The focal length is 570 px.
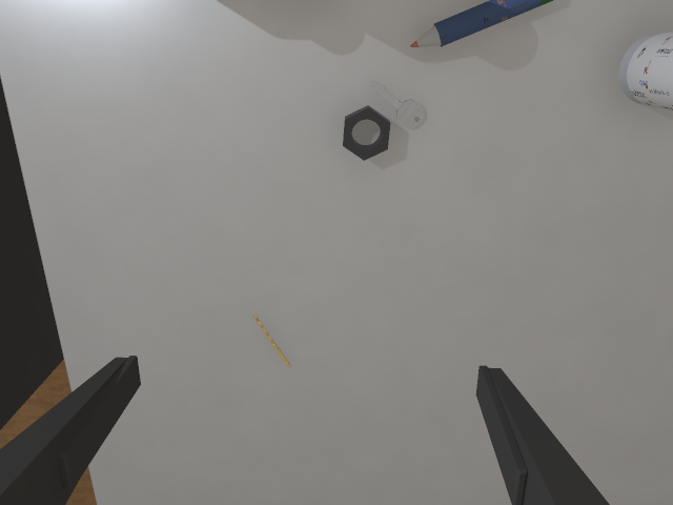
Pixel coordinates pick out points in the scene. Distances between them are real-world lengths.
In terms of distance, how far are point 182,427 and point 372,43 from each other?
1.428 feet

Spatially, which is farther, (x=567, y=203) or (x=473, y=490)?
(x=473, y=490)

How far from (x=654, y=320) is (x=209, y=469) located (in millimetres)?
491

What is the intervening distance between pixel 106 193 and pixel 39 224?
0.075 m

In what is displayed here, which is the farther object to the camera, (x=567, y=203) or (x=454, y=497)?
(x=454, y=497)

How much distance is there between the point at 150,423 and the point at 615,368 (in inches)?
19.24

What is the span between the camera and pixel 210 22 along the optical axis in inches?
18.45

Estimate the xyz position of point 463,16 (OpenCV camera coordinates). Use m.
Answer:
(0.100, -0.187, 0.448)

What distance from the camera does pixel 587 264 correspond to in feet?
1.760

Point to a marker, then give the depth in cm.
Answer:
(474,20), 44.7 cm

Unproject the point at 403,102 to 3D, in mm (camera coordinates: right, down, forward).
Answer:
(57, -129, 486)

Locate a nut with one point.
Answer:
(372, 147)

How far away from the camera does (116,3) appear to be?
46.5cm

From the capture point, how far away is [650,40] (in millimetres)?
446

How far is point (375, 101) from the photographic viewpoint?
1.601ft

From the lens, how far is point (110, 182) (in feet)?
1.698

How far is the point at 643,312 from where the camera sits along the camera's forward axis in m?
0.553

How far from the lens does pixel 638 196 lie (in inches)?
20.18

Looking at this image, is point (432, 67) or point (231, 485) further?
point (231, 485)
